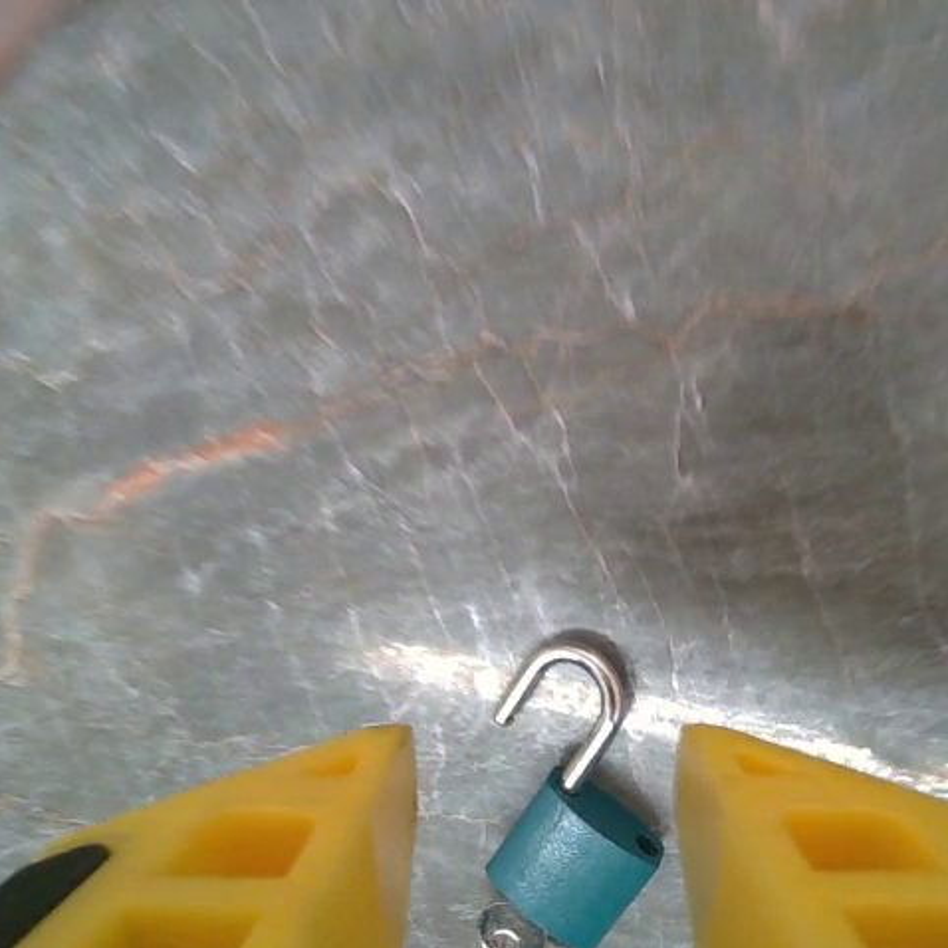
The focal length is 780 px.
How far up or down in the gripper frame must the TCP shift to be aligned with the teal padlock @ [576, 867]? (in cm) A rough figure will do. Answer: 5 centimeters down
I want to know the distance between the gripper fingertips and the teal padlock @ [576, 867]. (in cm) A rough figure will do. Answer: 5 centimeters
